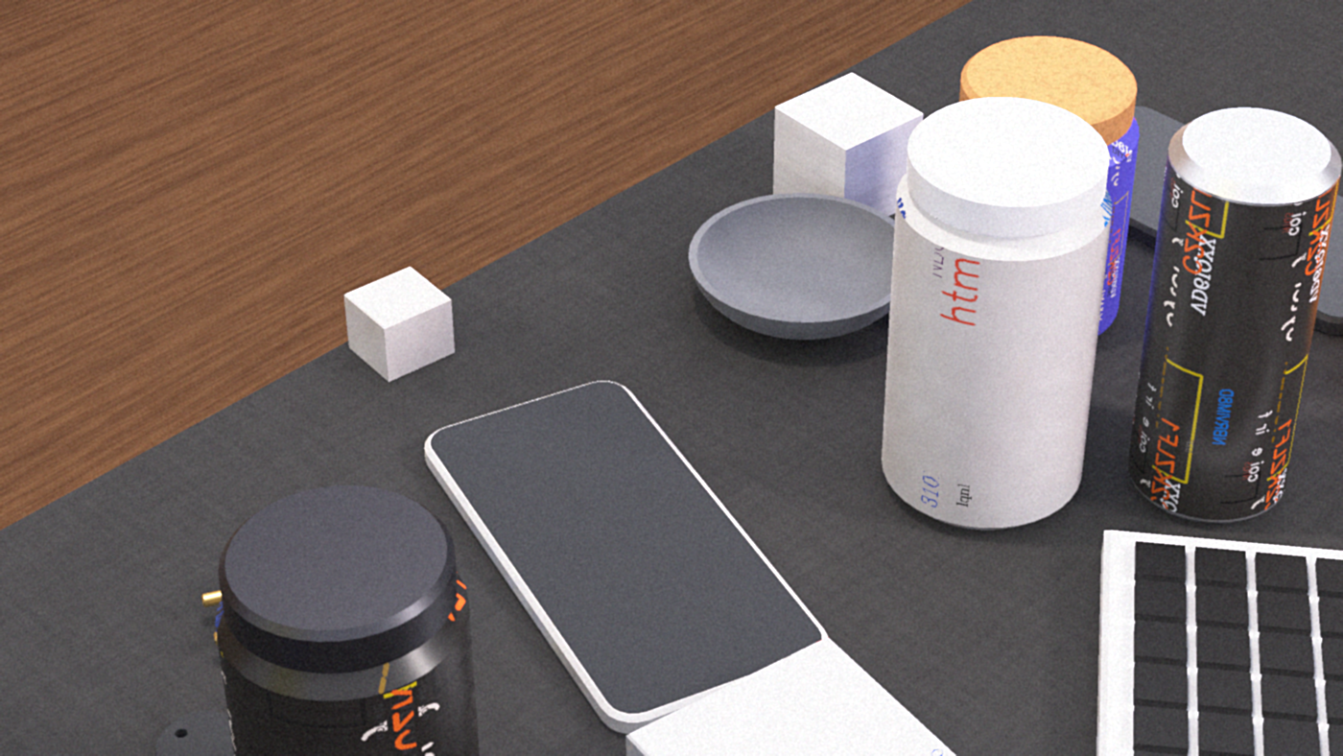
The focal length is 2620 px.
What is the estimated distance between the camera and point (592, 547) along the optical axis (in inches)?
33.58

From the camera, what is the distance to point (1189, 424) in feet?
2.78

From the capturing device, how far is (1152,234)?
3.277ft

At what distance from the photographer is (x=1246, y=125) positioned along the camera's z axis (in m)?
0.82

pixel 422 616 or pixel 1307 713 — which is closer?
pixel 422 616

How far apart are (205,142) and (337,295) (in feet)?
1.02

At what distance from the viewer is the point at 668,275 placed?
3.250ft

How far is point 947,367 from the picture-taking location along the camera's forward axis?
830 mm

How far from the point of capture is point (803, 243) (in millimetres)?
995

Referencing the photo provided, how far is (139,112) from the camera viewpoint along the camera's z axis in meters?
2.67

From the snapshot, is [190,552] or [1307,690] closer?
[1307,690]

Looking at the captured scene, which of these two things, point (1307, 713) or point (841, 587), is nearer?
point (1307, 713)

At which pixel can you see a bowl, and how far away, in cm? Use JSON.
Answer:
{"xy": [796, 265], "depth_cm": 98.9}

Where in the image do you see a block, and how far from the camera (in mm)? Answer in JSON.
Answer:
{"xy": [844, 143], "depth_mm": 989}

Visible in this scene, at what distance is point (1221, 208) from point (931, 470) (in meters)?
0.13

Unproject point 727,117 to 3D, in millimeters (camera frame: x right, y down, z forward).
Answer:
(57, -265, 2662)

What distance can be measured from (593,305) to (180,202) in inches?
64.33

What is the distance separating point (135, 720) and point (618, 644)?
0.15 meters

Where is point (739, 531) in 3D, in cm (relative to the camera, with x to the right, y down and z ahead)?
(2.2, 5.0, 85.9)
